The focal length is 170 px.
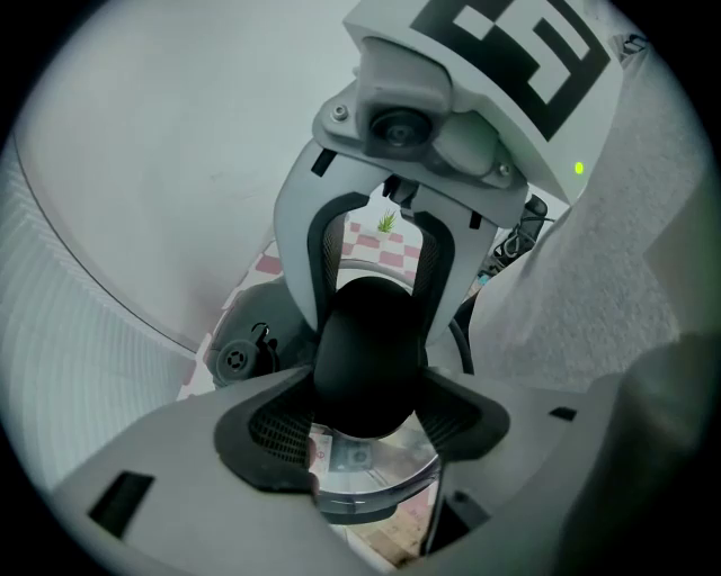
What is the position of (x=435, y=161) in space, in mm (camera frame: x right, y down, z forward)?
(34, -58, 65)

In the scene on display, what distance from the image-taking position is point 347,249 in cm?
53.9

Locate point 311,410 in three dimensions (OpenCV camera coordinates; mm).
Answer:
(-26, 65, 74)

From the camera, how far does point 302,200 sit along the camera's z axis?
0.087 m

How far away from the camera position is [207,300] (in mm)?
565

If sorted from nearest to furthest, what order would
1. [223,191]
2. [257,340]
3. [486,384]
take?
[486,384] < [257,340] < [223,191]

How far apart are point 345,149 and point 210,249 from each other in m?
0.698

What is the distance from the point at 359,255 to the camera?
53.1cm

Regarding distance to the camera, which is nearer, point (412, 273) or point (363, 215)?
point (412, 273)

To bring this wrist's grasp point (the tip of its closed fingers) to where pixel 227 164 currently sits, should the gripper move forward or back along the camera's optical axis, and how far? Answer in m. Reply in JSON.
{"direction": "forward", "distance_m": 0.241}

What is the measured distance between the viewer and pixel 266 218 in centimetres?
56.6

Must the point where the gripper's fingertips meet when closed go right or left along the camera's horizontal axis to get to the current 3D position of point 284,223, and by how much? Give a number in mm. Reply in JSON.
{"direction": "left", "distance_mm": 55}

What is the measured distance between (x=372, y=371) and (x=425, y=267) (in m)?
0.077

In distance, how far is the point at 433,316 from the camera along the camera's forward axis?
0.369 feet

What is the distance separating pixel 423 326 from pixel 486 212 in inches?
3.23

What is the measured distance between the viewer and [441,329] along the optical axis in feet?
0.379

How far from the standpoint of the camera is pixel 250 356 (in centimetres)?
8.7

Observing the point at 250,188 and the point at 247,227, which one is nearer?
the point at 250,188

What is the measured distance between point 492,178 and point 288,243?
0.389ft

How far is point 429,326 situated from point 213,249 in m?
0.734

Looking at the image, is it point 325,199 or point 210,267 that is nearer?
point 325,199

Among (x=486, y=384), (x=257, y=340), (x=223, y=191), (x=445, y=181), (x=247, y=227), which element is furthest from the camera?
(x=247, y=227)

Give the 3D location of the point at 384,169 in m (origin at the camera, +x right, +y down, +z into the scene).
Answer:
(0.012, -0.060, 0.077)

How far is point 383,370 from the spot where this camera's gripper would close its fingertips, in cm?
3.0

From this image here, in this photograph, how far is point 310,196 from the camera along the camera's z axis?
0.282 feet

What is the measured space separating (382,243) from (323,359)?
546 millimetres

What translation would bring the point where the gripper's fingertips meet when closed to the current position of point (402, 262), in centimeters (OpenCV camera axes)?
(12.8, -12.8, 43.8)
